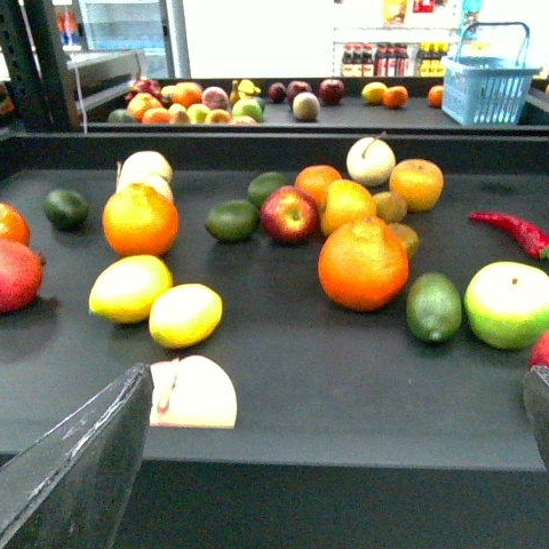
What forward advance puts the fingertips level with the orange at <361, 262>? Reply in plain English. Answer: In the pointing direction, the distance still to close between the jaws and the orange at <361, 262> is 14.4 inches.
What left-right shift would put the TCP in line with the orange at <361, 262>? Reply in plain English. Answer: The side offset from the fingertips to the orange at <361, 262> works out to 2.4 inches to the right.
Fingertips to the lemon at <187, 313>: how far? Reply in plain English. Answer: From the fingertips, the distance to the lemon at <187, 313> comes to 14.7 inches.
